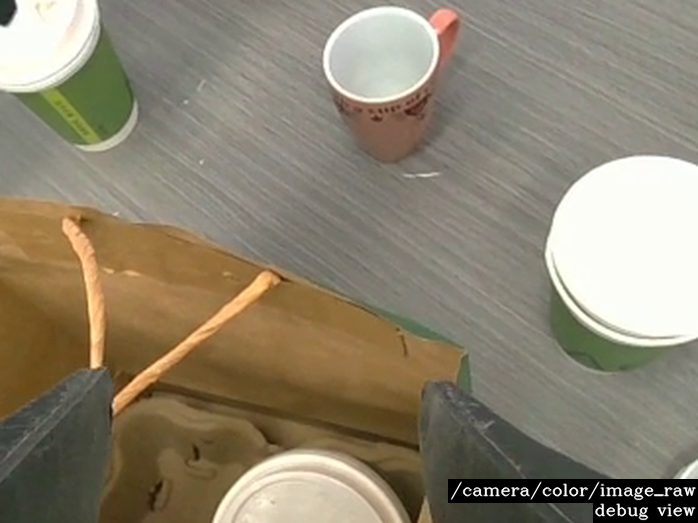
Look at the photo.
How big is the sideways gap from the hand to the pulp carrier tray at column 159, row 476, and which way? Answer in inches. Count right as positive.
-2.7
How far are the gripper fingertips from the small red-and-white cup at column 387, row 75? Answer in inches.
15.3
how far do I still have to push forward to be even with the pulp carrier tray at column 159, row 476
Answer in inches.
5.4
